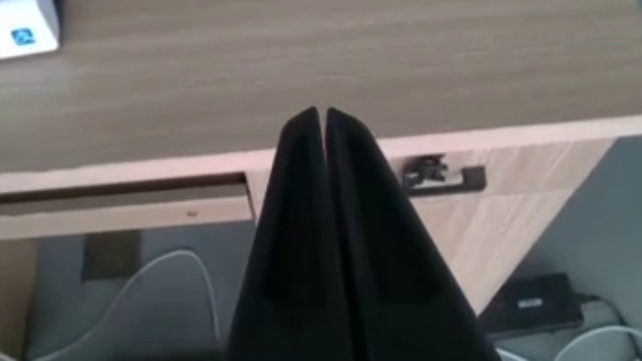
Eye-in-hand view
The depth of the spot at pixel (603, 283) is 121 cm.
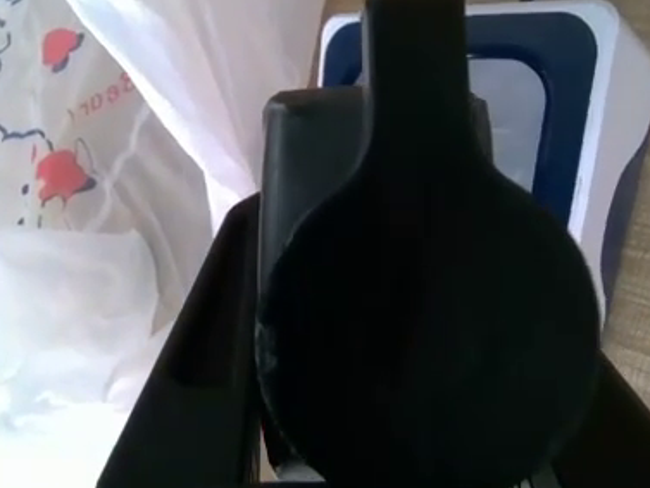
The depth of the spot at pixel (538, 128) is 15 cm.
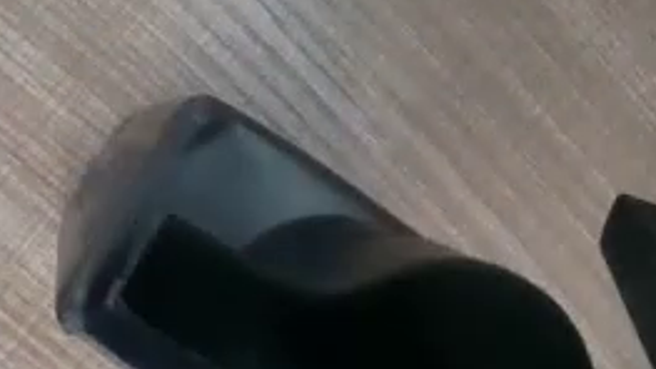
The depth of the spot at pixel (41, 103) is 19 cm.
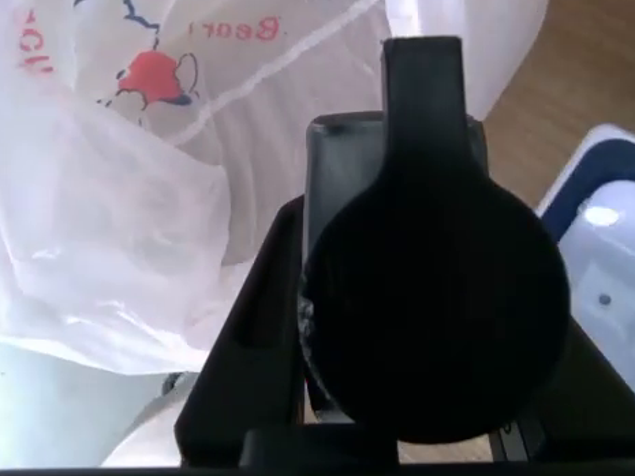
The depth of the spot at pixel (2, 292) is 22 cm.
